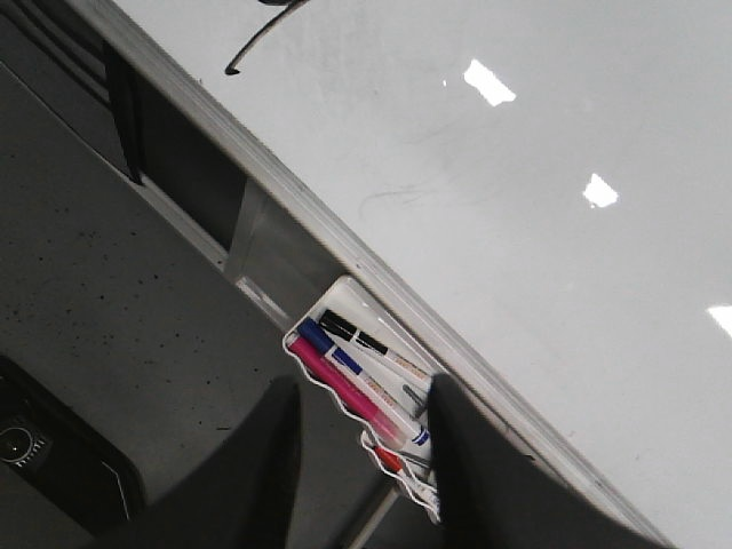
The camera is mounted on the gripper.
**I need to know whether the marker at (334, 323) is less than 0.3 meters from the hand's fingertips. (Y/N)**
N.

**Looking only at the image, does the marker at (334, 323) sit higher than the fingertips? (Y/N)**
Y.

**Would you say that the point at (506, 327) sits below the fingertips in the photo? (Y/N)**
N.

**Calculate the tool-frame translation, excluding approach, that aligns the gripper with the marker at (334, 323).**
Left 0.027 meters / down 0.146 meters.

